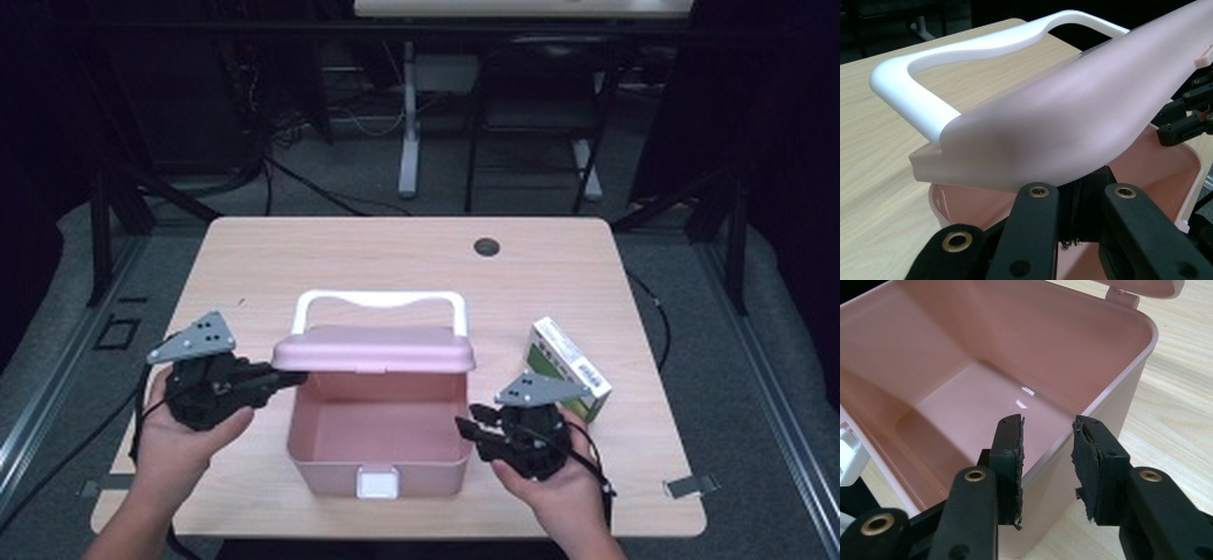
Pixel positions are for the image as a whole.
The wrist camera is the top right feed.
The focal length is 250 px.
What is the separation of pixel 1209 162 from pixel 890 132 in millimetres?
524

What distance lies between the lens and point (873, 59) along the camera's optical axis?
1.654ft

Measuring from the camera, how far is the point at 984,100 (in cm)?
45.9

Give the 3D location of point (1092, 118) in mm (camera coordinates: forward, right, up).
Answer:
(79, 21, 7)

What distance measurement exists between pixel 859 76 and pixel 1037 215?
51.2cm

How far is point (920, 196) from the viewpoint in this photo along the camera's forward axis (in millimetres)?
318

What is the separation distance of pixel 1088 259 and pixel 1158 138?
15.7 centimetres

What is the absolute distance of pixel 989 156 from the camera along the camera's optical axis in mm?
93

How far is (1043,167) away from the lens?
0.081 meters

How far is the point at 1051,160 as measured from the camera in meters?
0.080

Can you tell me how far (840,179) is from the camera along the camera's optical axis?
1.059ft

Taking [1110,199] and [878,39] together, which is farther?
[878,39]

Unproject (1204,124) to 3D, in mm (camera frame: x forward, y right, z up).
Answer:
(232, 172, 15)

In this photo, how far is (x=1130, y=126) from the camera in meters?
0.085

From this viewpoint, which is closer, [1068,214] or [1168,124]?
[1068,214]

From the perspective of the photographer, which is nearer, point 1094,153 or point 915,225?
point 1094,153

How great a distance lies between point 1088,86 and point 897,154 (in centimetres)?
34.0
